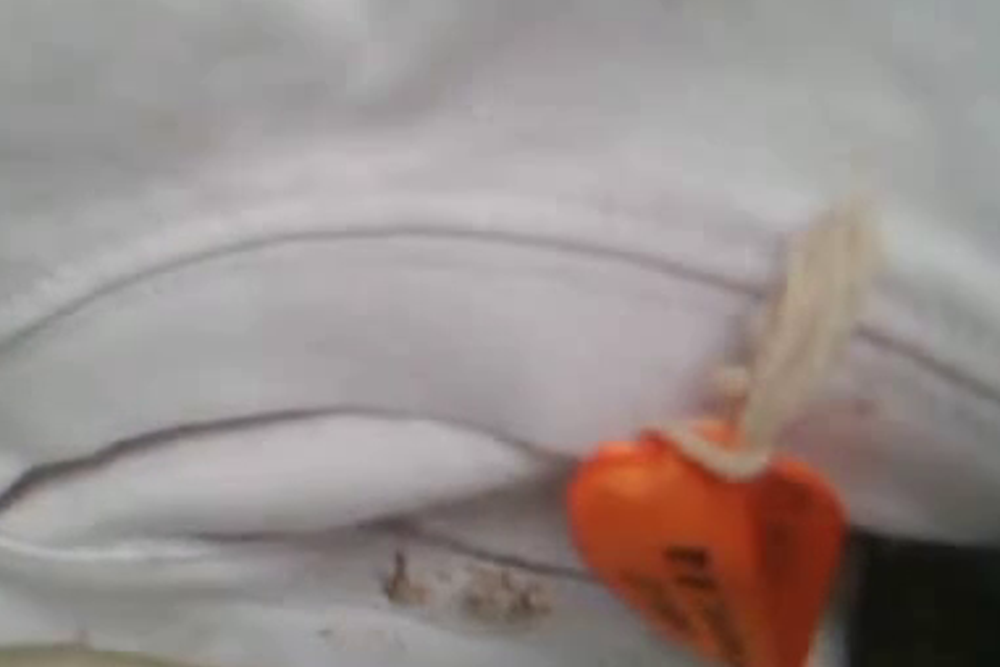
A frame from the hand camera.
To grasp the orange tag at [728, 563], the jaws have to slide right.
